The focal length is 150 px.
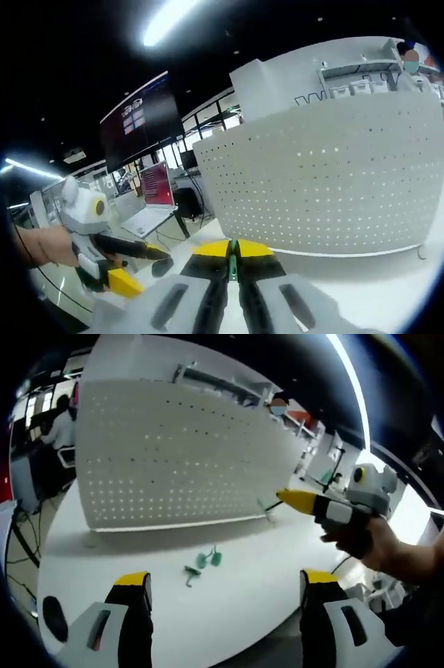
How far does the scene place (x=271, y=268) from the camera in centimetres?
6.2

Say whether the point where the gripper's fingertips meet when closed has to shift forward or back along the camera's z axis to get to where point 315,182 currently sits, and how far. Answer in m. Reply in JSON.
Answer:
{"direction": "forward", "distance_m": 0.134}

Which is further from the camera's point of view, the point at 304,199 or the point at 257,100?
the point at 257,100

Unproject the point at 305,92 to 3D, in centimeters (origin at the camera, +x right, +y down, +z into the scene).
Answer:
(134.8, -140.9, 213.7)

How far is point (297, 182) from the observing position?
287 millimetres

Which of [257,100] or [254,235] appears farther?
[257,100]

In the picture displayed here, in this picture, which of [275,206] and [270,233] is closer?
[275,206]

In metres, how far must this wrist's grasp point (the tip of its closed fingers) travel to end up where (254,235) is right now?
0.333

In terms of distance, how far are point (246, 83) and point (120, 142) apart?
267.4cm

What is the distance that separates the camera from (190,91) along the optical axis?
10.391ft

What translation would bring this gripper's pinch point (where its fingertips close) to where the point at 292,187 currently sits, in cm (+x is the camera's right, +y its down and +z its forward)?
(12.2, -1.8, 17.1)

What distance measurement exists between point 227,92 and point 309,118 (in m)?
3.953

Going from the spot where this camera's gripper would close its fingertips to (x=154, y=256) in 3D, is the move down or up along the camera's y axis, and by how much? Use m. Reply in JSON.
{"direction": "down", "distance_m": 0.094}

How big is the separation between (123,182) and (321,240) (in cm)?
491.3

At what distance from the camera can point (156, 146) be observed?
623mm

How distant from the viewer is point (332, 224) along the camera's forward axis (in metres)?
0.258

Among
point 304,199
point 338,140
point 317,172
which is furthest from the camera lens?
point 304,199

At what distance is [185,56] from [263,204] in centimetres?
263.5

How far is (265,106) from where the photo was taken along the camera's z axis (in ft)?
8.320

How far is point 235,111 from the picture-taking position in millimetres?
3842

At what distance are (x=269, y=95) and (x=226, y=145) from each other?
2544 mm

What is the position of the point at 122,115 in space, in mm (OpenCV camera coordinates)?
(-591, -301, 602)

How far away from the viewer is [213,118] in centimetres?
438.0

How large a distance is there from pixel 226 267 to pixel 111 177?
5.466 meters

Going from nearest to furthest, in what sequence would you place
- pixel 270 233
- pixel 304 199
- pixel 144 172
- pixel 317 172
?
pixel 317 172 → pixel 304 199 → pixel 270 233 → pixel 144 172

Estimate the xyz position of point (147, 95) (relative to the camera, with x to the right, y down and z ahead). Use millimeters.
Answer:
(-411, -369, 566)

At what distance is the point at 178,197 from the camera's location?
2.635m
